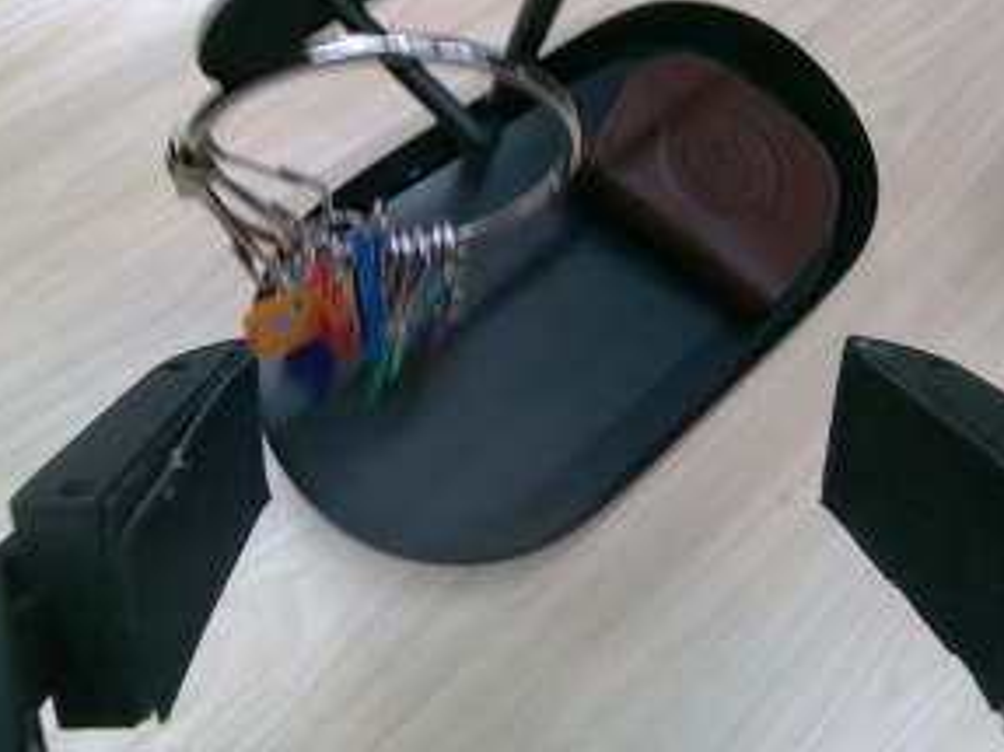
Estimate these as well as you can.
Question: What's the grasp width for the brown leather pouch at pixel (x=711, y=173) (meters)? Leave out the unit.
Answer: 0.103

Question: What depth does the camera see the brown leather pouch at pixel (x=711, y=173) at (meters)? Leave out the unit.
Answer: 0.313

